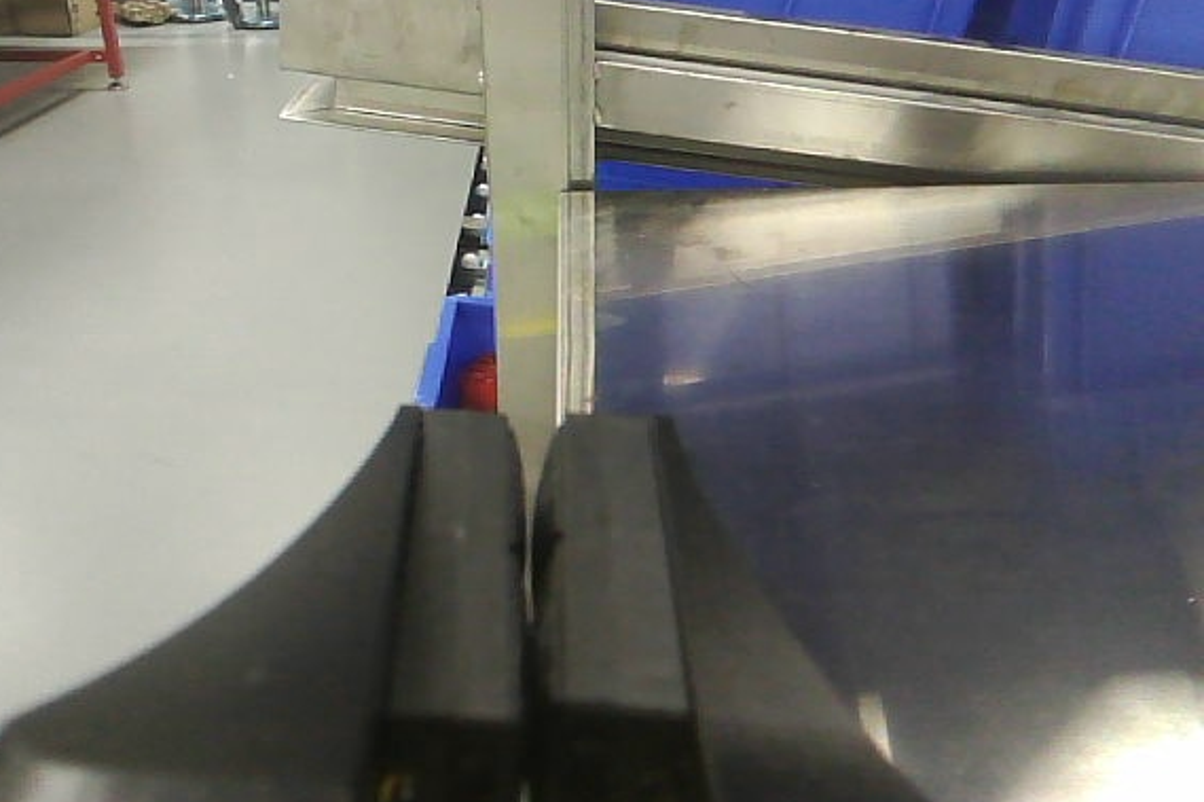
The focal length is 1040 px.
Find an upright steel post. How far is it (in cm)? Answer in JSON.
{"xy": [538, 111], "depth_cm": 60.4}
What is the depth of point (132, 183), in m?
2.56
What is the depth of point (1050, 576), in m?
0.31
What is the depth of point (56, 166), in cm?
272.2
